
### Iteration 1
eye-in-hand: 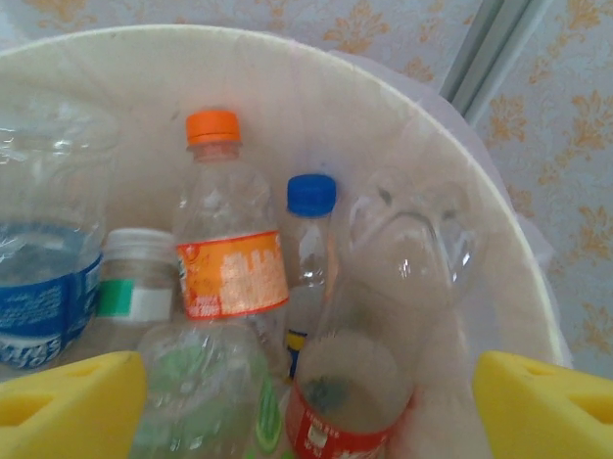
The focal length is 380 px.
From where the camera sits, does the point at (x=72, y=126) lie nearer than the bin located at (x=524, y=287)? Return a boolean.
false

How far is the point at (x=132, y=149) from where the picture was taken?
22.9cm

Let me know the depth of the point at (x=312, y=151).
22.8cm

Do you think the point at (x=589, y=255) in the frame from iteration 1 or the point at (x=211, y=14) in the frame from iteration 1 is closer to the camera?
the point at (x=211, y=14) in the frame from iteration 1


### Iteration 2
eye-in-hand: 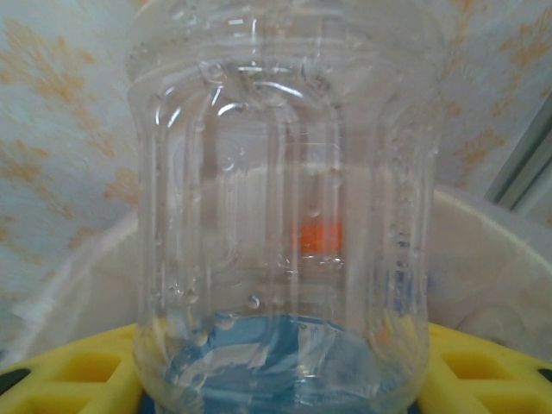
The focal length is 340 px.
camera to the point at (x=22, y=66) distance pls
20.6cm

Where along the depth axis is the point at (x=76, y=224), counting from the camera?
32.8cm

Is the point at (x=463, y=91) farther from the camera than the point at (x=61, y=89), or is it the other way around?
the point at (x=463, y=91)


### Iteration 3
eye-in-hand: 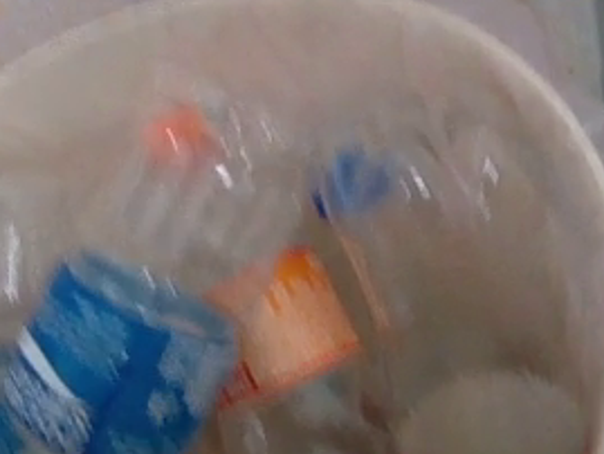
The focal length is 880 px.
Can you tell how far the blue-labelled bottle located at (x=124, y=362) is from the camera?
25.0cm

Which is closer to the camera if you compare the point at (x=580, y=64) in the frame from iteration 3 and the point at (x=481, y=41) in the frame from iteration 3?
the point at (x=481, y=41) in the frame from iteration 3

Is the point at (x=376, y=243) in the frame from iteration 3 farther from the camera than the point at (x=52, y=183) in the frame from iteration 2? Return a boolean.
true

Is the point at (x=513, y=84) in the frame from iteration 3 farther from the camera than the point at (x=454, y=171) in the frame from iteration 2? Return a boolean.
false

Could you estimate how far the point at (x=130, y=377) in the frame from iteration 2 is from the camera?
6.2cm

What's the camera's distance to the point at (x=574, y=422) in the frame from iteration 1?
6.2cm

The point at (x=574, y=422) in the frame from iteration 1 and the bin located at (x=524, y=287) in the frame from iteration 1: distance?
7.9cm

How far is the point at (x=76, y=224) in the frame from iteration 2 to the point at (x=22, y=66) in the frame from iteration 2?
16.6cm

